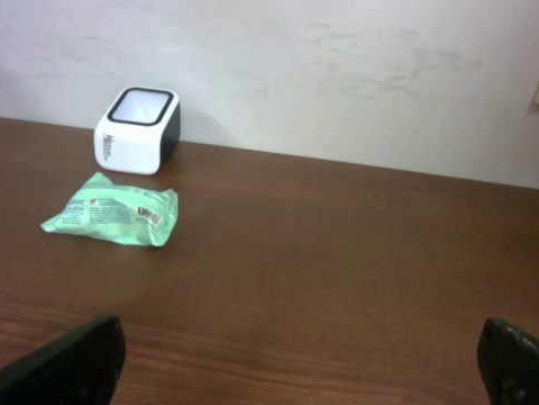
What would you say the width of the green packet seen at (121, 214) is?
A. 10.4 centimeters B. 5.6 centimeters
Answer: B
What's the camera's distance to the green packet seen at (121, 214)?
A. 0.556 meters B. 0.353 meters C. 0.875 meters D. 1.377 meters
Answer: B
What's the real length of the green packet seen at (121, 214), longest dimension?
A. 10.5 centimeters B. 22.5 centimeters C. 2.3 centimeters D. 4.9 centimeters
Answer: A
